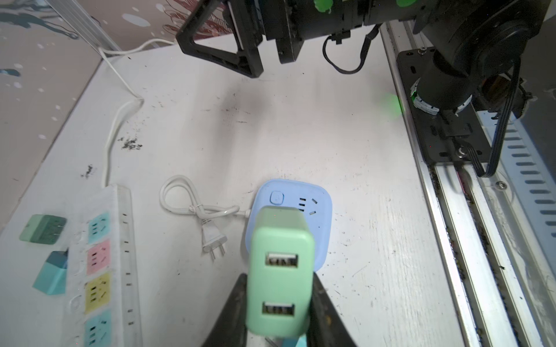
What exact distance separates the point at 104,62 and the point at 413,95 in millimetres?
750

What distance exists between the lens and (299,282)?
0.241 ft

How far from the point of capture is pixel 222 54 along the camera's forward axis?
0.540 ft

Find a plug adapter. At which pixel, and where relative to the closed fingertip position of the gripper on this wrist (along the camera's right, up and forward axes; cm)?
[279, 270], offset (0.2, 1.5, -2.1)

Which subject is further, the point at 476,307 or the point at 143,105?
the point at 143,105

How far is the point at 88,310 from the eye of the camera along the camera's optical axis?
0.775 feet

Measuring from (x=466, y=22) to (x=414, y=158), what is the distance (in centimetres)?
14.3

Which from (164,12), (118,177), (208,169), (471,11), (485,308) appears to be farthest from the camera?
(164,12)

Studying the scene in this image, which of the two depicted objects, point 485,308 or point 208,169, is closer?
point 485,308

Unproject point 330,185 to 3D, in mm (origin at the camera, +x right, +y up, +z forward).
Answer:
(75, -21, 271)

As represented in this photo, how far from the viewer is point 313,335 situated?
77 mm

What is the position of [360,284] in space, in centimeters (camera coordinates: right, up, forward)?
(9.3, -12.1, 21.8)

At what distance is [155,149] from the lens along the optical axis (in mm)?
366

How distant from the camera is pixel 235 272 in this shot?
249mm

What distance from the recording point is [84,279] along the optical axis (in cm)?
25.4

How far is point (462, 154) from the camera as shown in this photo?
0.783 feet

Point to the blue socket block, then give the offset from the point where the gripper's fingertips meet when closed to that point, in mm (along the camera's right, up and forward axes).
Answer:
(321,216), offset (53, -1, 133)

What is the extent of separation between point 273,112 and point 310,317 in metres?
0.305

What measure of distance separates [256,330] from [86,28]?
0.795m
